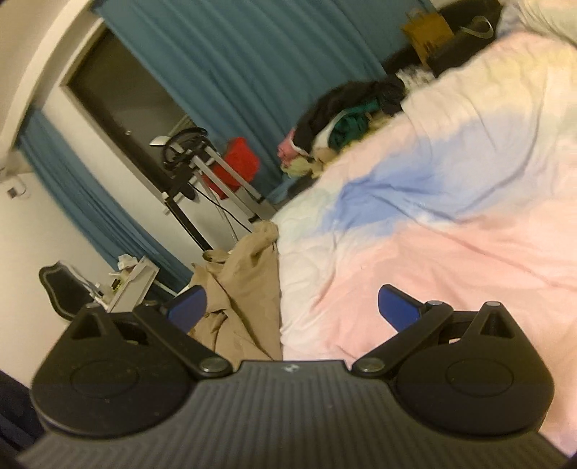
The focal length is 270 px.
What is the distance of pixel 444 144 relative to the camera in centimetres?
39.7

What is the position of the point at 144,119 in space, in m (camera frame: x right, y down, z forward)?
(-1.086, -0.772, 1.634)

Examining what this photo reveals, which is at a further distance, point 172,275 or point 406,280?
point 172,275

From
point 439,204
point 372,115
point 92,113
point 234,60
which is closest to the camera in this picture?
point 439,204

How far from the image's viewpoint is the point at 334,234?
1.510ft

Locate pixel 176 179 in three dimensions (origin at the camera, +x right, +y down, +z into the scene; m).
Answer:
(-0.840, -0.327, 1.783)

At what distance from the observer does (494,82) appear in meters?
0.37

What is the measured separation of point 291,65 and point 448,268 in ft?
4.87

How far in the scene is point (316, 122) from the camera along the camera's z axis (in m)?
1.15

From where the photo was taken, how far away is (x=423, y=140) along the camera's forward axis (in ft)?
1.45

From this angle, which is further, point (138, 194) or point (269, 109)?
point (138, 194)

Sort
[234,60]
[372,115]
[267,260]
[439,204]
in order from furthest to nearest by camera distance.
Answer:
[234,60]
[372,115]
[267,260]
[439,204]

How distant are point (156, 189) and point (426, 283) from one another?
1.93 m

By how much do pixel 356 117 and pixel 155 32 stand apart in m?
1.34

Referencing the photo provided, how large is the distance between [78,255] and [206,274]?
174.2 centimetres

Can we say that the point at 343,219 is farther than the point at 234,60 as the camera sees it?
No

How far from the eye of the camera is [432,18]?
3.157 feet

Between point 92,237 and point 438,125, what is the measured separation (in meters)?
2.27

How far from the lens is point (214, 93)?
1.39 meters

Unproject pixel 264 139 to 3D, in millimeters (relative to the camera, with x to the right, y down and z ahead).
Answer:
(-177, -514, 1551)

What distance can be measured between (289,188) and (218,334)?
3.352 ft

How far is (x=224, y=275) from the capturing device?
573 mm

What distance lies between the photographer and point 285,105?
1.47 metres
